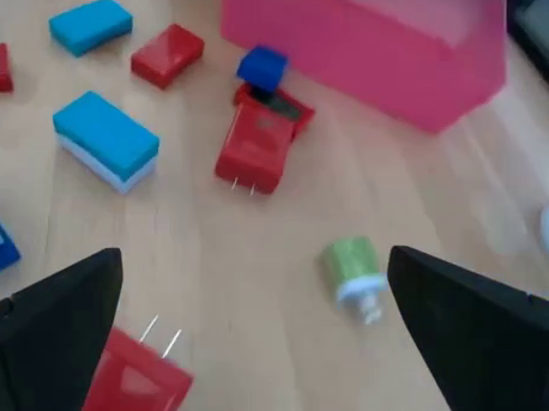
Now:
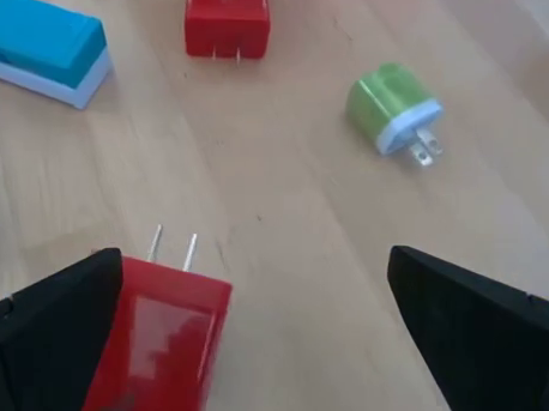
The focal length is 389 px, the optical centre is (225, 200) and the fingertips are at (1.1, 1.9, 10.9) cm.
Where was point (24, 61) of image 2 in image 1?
[95, 153]
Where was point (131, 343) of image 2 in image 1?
[114, 399]
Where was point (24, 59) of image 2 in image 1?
[96, 151]
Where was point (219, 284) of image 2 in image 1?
[184, 376]
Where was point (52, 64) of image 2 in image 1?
[114, 162]
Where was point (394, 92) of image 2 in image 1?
[357, 260]
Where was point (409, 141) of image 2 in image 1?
[359, 299]
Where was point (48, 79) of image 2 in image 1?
[107, 168]
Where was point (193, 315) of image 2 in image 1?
[160, 391]
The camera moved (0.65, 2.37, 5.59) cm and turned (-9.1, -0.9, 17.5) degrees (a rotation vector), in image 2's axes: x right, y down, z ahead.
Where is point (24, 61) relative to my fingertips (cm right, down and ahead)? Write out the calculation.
Same point in image 1: (95, 153)
Lens distortion: small
Corrected for the turn = (95, 153) rotated by (9.1, 0.9, -17.5) degrees = (81, 132)
Parallax in y = 132 − 61 = 71 px
Pixels from centre = 132 − 200 = -68 px
Depth = (focal length × move down − pixels from centre × move ahead) / parallax = (389 × 2.37 − (-68) × 5.59) / 71 = (921.93 − (-380.12)) / 71 = 1302.05 / 71 = 18.3 cm
Right of the camera ≈ -9.6 cm
Down from the camera ≈ -6.6 cm
From the fingertips = (right, down, depth) − fingertips = (-9.6, -6.6, 18.3) − (1.1, 1.9, 10.9) = (-10.7, -8.5, 7.4) cm
Between the fingers? no
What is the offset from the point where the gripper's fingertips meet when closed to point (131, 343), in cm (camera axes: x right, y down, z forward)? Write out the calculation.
Same point in image 1: (114, 399)
Lens distortion: small
Corrected for the turn = (114, 399) rotated by (9.1, 0.9, -17.5) degrees = (179, 348)
Parallax in x = 179 − 131 = 48 px
Pixels from centre = 179 − 225 = -46 px
Depth = (focal length × move right − pixels from centre × move ahead) / parallax = (389 × 0.65 − (-46) × 5.59) / 48 = (252.85 − (-257.14)) / 48 = 509.99 / 48 = 10.6 cm
Right of the camera = (x − centre x) × depth / focal length = (131 − 225) × 10.6 / 389 = -2.6 cm
Down from the camera = (y − centre y) × depth / focal length = (343 − 200) × 10.6 / 389 = 3.9 cm
From the fingertips = (right, down, depth) − fingertips = (-2.6, 3.9, 10.6) − (1.1, 1.9, 10.9) = (-3.7, 2.0, -0.3) cm
Between the fingers? no
